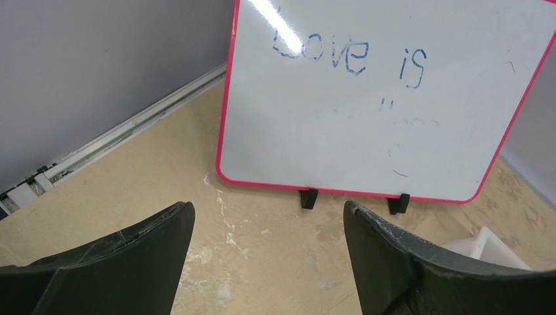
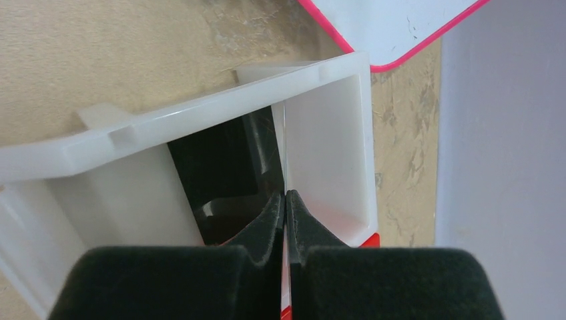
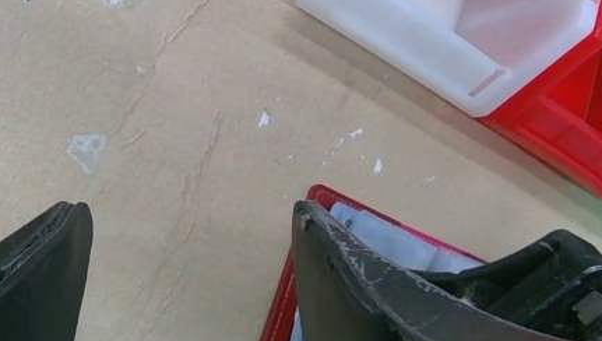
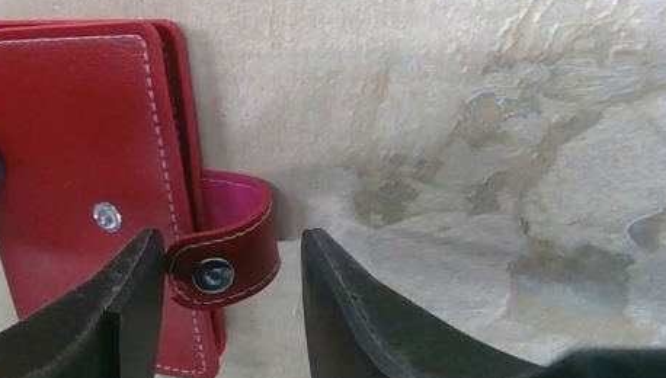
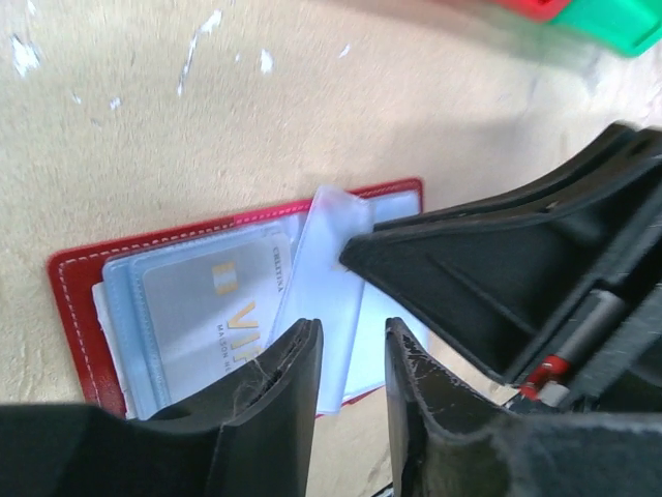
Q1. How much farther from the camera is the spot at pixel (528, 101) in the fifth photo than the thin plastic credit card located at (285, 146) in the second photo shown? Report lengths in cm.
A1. 5.3cm

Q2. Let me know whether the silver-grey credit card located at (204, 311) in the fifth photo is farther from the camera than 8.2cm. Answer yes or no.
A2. Yes

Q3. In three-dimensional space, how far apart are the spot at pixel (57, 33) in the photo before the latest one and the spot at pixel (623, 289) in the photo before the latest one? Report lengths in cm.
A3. Approximately 14.4cm

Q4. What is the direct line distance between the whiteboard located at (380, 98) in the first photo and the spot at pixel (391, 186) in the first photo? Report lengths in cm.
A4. Approximately 13.3cm

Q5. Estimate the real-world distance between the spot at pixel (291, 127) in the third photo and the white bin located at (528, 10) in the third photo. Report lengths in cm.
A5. Approximately 13.2cm

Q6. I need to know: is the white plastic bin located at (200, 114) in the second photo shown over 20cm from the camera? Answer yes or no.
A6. No

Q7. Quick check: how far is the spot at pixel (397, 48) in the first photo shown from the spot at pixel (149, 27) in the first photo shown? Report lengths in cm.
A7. Approximately 30.2cm

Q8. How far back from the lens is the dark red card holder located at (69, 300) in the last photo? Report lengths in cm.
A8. Approximately 14.1cm

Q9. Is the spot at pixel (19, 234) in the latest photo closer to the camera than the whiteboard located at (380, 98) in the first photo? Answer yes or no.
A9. Yes

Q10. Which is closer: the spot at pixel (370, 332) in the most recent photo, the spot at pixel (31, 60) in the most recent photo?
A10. The spot at pixel (31, 60) in the most recent photo

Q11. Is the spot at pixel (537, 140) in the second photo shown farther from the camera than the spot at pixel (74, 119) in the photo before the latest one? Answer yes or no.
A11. Yes

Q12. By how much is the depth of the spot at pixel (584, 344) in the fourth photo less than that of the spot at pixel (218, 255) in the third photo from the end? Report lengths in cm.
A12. 11.4cm

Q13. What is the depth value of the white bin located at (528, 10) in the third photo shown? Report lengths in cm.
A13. Approximately 30.9cm

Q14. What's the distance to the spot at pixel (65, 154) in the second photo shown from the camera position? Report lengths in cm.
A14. Approximately 8.1cm

